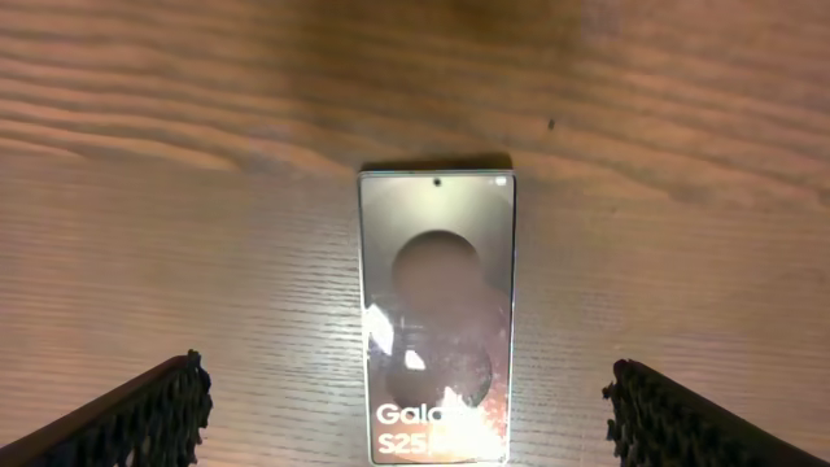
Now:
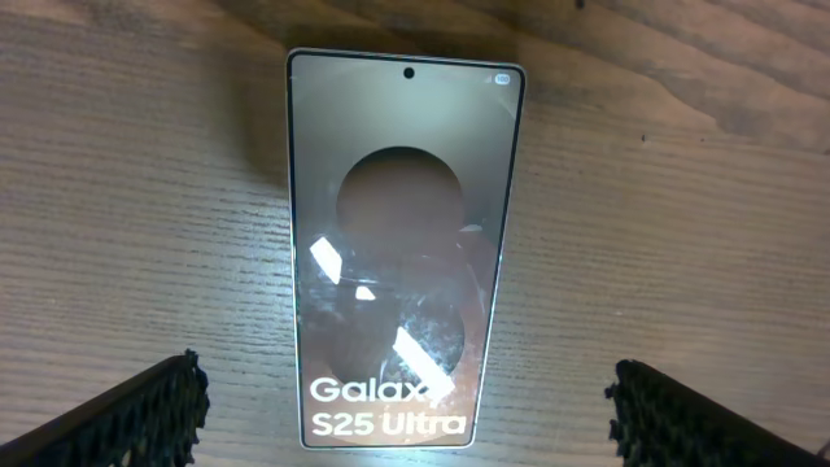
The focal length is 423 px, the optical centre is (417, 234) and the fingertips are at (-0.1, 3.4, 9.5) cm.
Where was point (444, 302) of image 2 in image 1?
[473, 342]
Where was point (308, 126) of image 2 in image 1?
[372, 221]
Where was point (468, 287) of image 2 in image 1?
[491, 329]
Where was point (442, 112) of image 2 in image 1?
[461, 205]
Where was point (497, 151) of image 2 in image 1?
[502, 228]
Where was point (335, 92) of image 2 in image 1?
[389, 198]
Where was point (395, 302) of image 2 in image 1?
[437, 343]
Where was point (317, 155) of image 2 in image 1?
[378, 240]
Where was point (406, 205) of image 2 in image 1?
[440, 270]
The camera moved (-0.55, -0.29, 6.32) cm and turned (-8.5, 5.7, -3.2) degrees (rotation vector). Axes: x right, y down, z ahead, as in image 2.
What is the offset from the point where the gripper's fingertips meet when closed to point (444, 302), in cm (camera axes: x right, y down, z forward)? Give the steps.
Same point in image 1: (473, 342)
Lens distortion: small
Corrected for the turn = (473, 342) rotated by (8.5, -5.7, 3.2) degrees = (425, 278)
Parallax in y = 278 − 302 = -24 px
Pixels from centre = 278 − 234 = 44 px
Depth = (focal length × move down − pixels from centre × move ahead) ÷ parallax = (423 × (-0.29) − 44 × 6.32) ÷ (-24) = (-122.67 − 278.08) ÷ (-24) = -400.75 ÷ (-24) = 16.7 cm
Right of the camera = (x − centre x) × depth ÷ focal length = (444 − 417) × 16.7 ÷ 423 = 1.1 cm
Down from the camera = (y − centre y) × depth ÷ focal length = (302 − 234) × 16.7 ÷ 423 = 2.7 cm
From the fingertips = (right, down, depth) − fingertips = (1.1, 2.7, 16.7) − (-0.1, 3.4, 9.5) = (1.2, -0.7, 7.2) cm
Between the fingers? no
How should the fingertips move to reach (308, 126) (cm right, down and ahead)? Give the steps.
Same point in image 1: (372, 221)
Lens distortion: small
Corrected for the turn = (372, 221) rotated by (8.5, -5.7, 3.2) degrees = (330, 153)
Parallax in y = 153 − 126 = 27 px
Pixels from centre = 153 − 234 = -81 px
Depth = (focal length × move down − pixels from centre × move ahead) ÷ parallax = (423 × (-0.29) − (-81) × 6.32) ÷ 27 = (-122.67 − (-511.92)) ÷ 27 = 389.25 ÷ 27 = 14.4 cm
Right of the camera = (x − centre x) × depth ÷ focal length = (308 − 417) × 14.4 ÷ 423 = -3.7 cm
Down from the camera = (y − centre y) × depth ÷ focal length = (126 − 234) × 14.4 ÷ 423 = -3.7 cm
From the fingertips = (right, down, depth) − fingertips = (-3.7, -3.7, 14.4) − (-0.1, 3.4, 9.5) = (-3.6, -7.1, 4.9) cm
Between the fingers? no
